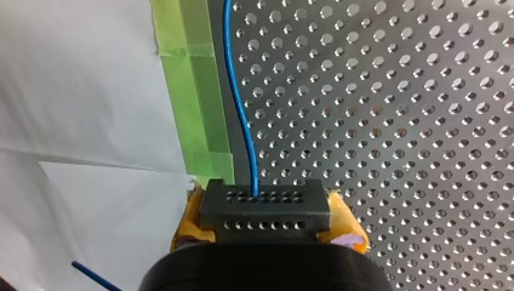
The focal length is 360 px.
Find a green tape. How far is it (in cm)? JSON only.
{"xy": [181, 15], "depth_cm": 30.6}
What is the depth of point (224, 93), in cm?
32.9
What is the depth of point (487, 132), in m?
0.297
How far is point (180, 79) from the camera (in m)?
0.332
